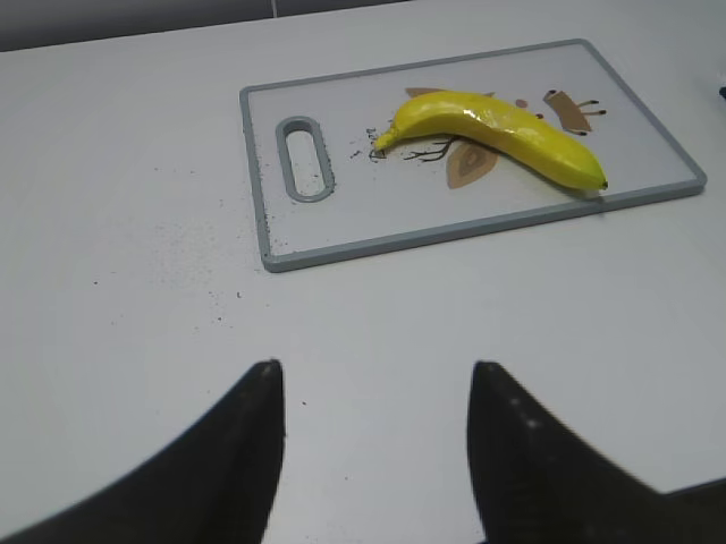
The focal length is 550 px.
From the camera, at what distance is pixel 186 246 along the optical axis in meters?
0.42

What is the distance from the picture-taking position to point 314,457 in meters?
0.32

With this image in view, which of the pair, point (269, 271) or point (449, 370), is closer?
point (449, 370)

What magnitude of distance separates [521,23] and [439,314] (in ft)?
1.24

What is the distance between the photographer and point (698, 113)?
1.610ft

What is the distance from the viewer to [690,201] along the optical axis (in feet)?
1.41

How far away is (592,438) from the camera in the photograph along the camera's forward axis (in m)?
0.32

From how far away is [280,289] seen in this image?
0.39 m

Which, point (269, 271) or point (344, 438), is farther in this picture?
point (269, 271)

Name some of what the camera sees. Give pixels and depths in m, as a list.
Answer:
- banana (500, 127): 0.439 m
- board (340, 227): 0.417 m

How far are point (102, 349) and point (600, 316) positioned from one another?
326 mm

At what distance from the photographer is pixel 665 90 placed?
1.685ft

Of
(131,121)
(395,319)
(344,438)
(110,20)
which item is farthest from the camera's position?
(110,20)

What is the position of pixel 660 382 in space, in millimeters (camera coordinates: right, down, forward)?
(178, 77, 339)

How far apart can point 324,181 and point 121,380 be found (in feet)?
0.68

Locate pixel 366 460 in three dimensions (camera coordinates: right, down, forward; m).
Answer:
(0.000, 0.115, 0.315)

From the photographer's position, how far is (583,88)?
1.677 ft

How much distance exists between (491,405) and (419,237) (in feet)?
1.02
